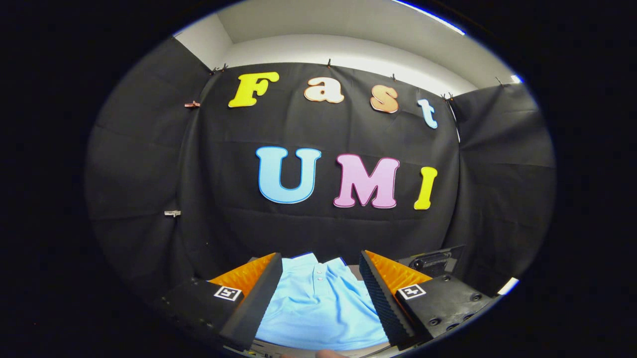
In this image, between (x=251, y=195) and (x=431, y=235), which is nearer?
(x=251, y=195)

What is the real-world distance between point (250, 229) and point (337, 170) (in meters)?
0.574

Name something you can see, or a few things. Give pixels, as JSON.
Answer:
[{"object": "light blue polo shirt", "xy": [318, 303]}, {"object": "dark panel", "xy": [433, 259]}, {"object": "white strip", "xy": [507, 286]}]

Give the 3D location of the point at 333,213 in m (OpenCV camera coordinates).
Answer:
(0.059, 0.162, 0.817)

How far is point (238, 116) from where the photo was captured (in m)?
0.754

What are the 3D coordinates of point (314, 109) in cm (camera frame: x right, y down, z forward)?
(-4.0, -47.6, 80.0)

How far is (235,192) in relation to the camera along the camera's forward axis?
0.764 m

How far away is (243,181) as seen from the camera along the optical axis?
76.7 cm

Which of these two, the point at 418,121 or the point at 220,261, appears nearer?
the point at 220,261

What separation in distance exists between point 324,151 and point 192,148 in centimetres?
79.0

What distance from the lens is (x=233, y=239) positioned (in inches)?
30.06

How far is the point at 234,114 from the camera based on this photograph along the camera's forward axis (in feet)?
2.462

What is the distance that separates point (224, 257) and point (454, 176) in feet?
5.435

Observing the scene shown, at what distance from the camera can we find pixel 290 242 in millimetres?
797

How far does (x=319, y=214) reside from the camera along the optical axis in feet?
2.658

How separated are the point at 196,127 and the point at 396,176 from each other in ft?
4.128

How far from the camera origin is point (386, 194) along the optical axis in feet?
2.770
